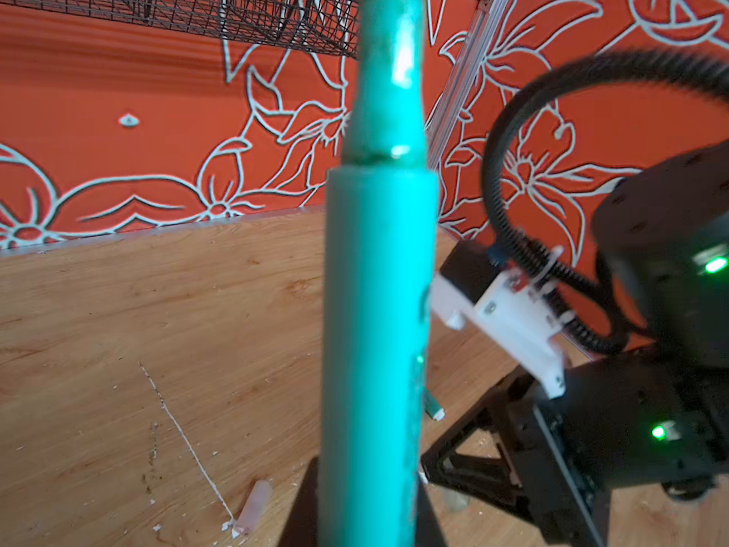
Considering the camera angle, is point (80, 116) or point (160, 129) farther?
point (160, 129)

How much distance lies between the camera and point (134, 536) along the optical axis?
277 mm

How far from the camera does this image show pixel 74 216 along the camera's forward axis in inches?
18.15

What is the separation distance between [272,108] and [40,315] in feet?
1.216

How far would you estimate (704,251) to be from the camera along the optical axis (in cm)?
12.5

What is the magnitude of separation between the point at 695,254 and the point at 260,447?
1.119 feet

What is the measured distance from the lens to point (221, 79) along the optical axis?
1.548ft

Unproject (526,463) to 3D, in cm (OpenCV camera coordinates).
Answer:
(7.7, 8.4, 18.4)

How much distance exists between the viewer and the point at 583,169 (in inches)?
24.86

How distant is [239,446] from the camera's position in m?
0.344

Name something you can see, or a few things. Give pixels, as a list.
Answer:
- teal-green pen (379, 311)

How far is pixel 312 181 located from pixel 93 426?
0.474m

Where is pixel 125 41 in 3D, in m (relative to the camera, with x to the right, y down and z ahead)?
(-0.258, -0.233, 0.387)

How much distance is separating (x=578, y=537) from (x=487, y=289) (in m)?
0.111

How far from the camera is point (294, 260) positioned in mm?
554

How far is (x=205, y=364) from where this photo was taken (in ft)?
1.281

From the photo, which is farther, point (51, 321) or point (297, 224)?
point (297, 224)

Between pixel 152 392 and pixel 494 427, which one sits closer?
pixel 494 427
